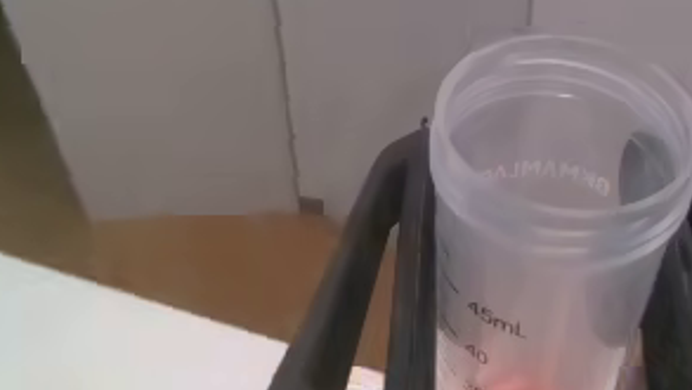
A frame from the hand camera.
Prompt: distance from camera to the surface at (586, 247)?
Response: Approx. 0.09m.

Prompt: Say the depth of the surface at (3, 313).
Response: Approx. 0.48m.

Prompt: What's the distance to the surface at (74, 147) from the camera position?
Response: Approx. 1.43m.

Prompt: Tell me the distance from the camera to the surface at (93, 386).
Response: Approx. 0.44m.

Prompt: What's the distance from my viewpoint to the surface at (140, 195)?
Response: Approx. 1.52m.

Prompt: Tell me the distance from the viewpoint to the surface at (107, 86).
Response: Approx. 1.34m.

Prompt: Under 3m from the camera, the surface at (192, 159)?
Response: Yes.

